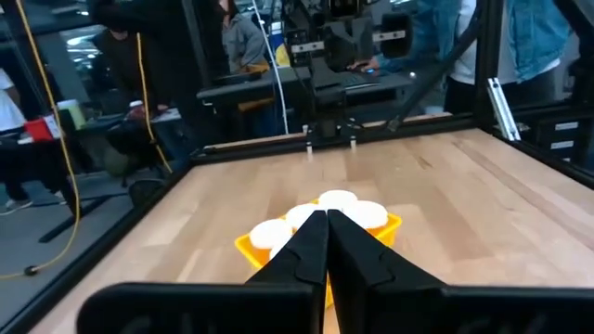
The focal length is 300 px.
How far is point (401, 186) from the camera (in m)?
0.500
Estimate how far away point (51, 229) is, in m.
2.719
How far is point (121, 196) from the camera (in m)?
3.176
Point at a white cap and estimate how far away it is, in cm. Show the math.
Position in the image: (273, 231)
Opposite edges: (252, 243), (287, 224)
Apparent span = sqrt((287 - 252)^2 + (243 - 224)^2) = 40 px
Physical span ≈ 4.2 cm
Depth = focal length * physical span / apparent span = 300 * 4.2 / 40 = 31.5 cm
